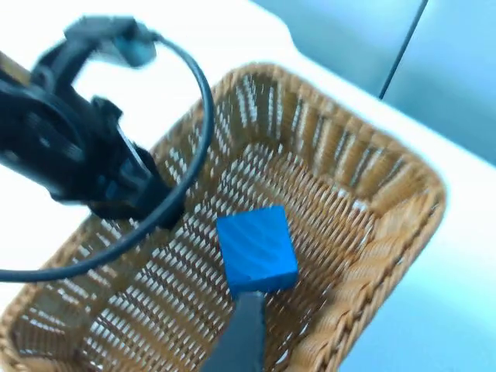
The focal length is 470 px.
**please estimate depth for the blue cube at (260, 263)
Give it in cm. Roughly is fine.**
39 centimeters

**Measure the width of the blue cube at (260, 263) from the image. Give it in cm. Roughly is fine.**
6 centimeters

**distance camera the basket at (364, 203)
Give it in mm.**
483 millimeters

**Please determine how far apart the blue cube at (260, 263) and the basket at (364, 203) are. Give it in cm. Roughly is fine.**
15 centimeters

